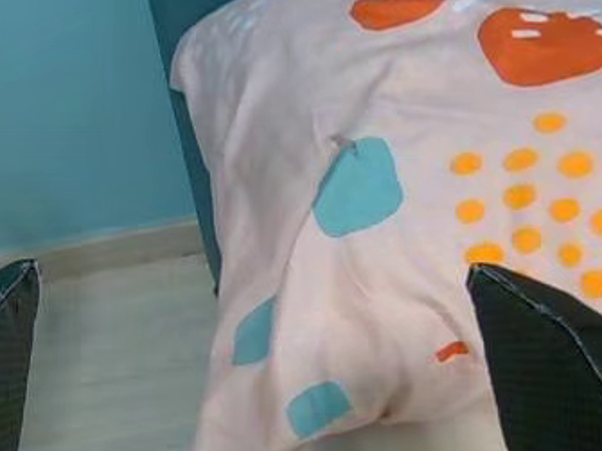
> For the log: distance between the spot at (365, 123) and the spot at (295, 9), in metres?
0.141 metres.
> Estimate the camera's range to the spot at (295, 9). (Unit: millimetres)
486 millimetres.
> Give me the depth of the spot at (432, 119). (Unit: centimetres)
37.8 centimetres.
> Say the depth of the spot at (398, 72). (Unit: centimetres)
40.2 centimetres.
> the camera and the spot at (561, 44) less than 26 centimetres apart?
No.
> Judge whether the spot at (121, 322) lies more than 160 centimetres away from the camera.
No.
